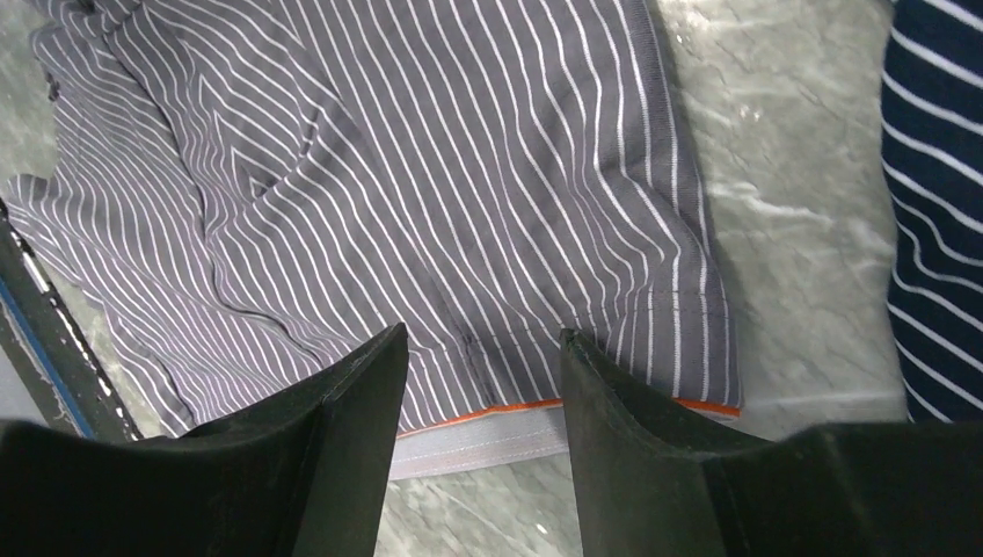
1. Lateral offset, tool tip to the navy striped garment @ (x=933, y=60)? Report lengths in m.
0.08m right, roughly.
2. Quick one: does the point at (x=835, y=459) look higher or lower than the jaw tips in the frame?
In the frame, the point at (x=835, y=459) appears lower than the jaw tips.
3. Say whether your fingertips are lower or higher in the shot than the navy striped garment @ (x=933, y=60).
In the shot, the fingertips appear lower than the navy striped garment @ (x=933, y=60).
